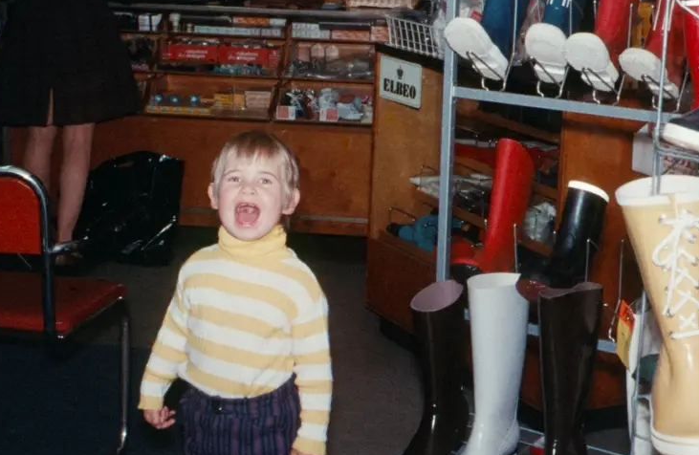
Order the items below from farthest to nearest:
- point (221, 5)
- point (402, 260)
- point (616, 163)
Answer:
point (221, 5) > point (402, 260) > point (616, 163)

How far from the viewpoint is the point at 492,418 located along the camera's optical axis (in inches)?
88.3

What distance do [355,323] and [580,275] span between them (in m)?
1.74

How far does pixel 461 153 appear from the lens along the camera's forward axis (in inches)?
132

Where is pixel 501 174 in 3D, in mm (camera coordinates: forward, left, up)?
(2435, -337, 118)

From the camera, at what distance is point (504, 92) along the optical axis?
2.21 metres

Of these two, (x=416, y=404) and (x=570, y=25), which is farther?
(x=416, y=404)

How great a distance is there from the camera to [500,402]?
225 cm

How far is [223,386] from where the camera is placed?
6.27ft

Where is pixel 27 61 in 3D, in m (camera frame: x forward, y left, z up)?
(3.91, 1.17, 0.60)

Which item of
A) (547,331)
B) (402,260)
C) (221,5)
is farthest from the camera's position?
(221,5)

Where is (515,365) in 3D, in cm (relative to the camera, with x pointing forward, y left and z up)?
(226, -34, -28)

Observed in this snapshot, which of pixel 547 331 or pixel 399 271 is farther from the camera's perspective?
pixel 399 271

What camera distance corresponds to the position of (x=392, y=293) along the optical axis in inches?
143

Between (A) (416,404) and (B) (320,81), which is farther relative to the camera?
(B) (320,81)

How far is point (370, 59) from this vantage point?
4.68 meters

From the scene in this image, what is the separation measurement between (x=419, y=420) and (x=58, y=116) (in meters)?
1.79

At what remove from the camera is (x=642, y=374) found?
1884mm

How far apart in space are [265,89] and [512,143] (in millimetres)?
2466

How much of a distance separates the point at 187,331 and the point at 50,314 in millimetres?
605

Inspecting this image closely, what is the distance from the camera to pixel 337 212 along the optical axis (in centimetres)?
462

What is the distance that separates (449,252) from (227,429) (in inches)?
30.4

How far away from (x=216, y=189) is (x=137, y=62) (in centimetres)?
289
